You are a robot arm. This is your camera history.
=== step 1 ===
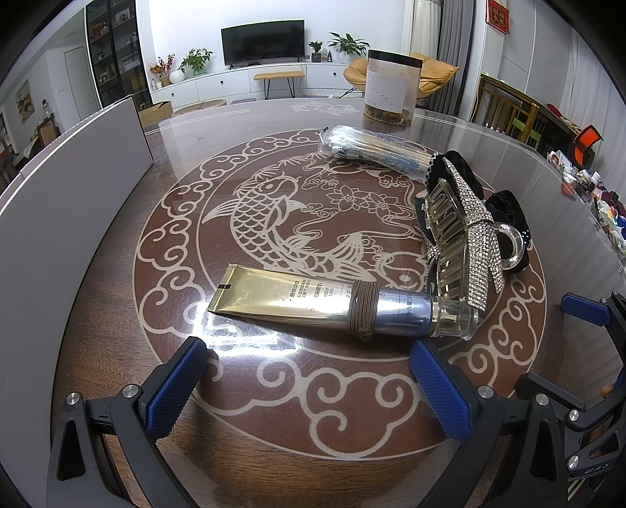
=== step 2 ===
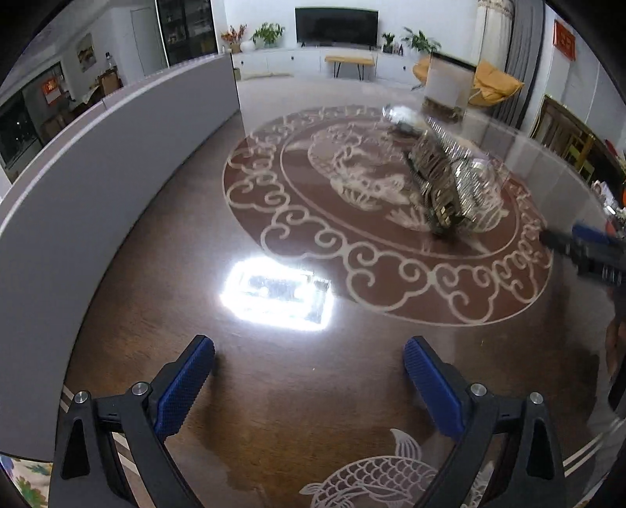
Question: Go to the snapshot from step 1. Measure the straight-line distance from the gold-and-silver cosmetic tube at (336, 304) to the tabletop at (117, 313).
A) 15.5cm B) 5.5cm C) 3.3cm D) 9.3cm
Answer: A

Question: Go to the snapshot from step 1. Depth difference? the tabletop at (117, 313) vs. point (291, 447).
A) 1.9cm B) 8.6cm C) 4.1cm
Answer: C

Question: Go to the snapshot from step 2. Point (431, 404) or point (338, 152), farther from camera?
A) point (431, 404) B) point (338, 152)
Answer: B

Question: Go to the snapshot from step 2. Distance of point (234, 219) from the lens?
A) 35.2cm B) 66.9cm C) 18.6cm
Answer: C

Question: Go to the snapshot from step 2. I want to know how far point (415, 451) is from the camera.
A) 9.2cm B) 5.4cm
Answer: A

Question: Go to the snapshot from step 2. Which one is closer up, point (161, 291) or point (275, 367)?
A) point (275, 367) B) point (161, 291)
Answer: A

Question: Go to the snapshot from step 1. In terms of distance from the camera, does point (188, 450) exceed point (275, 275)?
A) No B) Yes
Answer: A

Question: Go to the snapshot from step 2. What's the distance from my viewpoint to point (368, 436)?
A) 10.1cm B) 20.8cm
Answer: A

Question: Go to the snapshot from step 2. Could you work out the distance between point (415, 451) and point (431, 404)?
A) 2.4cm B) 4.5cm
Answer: B

